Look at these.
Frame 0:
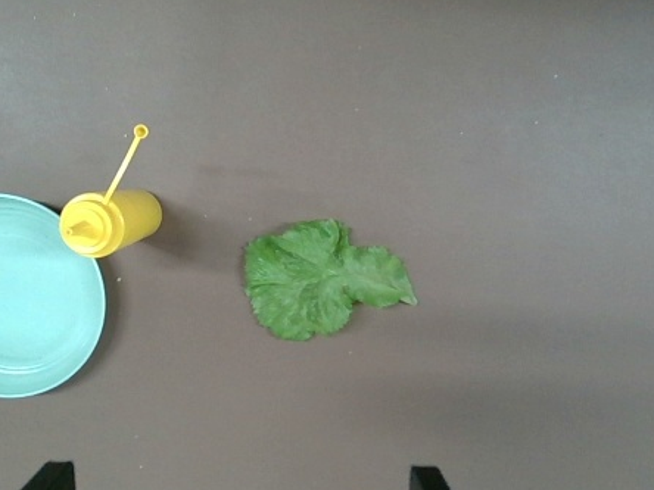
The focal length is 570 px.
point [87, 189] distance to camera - 53.5 cm
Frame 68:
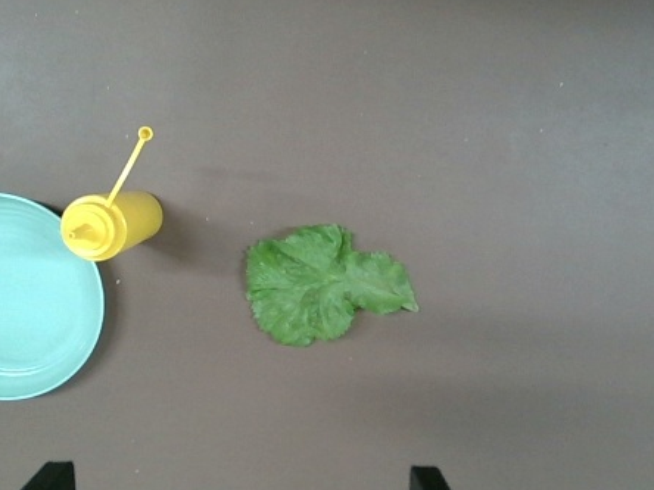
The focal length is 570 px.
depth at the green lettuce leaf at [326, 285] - 54.9 cm
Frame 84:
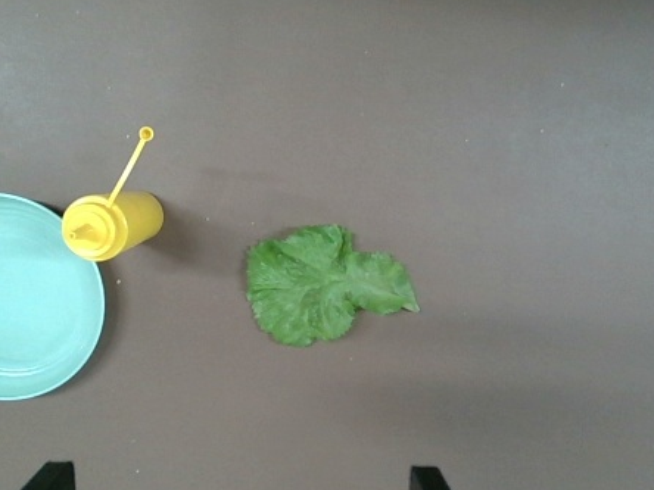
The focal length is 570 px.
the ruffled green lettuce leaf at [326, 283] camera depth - 54.9 cm
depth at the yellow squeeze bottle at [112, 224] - 38.7 cm
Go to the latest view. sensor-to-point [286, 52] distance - 53.0 cm
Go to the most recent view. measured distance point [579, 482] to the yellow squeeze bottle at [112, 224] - 53.8 cm
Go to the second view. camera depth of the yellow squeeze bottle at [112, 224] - 38.7 cm
